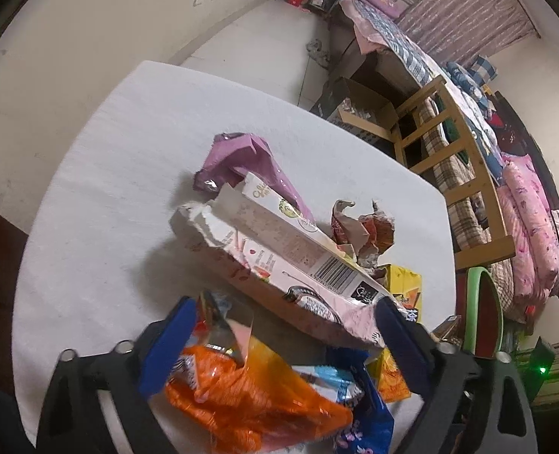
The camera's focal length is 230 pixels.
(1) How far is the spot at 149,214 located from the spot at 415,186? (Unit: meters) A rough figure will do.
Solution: The distance is about 0.36 m.
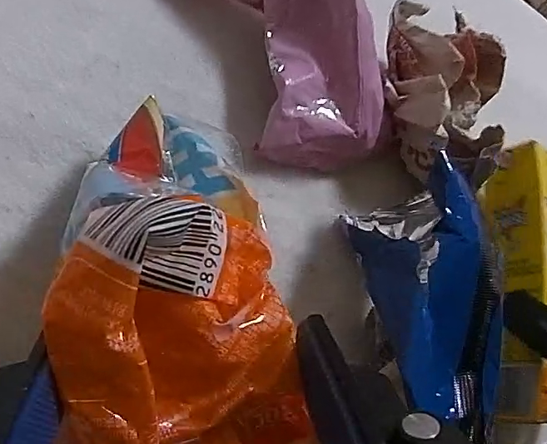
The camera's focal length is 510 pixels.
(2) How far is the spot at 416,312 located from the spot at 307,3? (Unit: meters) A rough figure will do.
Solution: The distance is about 0.11 m.
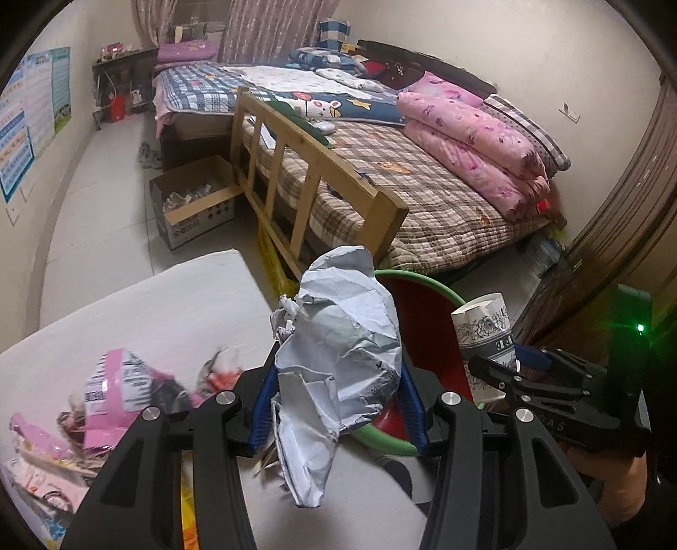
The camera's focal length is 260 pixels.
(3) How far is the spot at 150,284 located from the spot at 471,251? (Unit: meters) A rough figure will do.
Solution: The distance is about 0.70 m.
